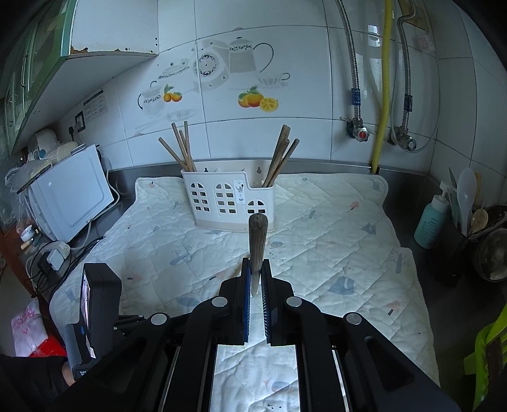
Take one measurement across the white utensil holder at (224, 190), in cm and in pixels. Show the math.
True span: about 15.7 cm
Edge pixels: (227, 160), (229, 231)
Span in pixels = sqrt((229 - 227)^2 + (231 - 160)^2) = 71 px
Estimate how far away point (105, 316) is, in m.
0.112
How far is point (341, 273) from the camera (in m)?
0.307
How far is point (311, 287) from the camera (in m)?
0.294
